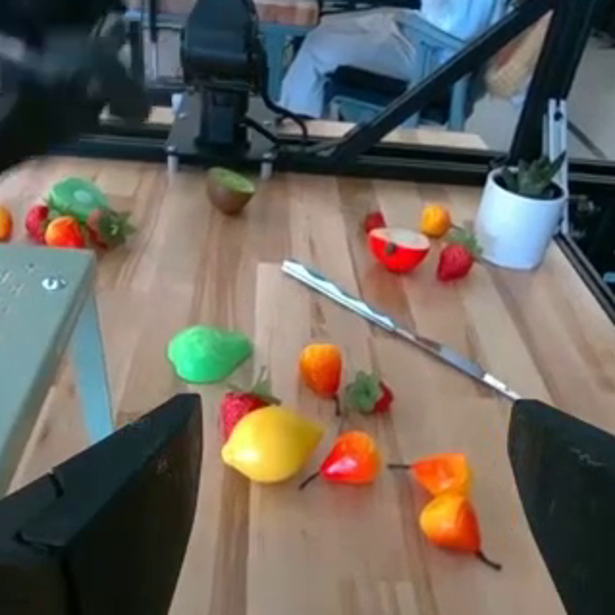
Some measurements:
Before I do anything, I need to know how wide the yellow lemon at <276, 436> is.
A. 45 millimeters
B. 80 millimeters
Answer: A.
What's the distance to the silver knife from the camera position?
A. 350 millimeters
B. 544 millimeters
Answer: B.
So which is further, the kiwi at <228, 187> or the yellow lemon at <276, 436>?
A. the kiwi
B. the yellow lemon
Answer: A.
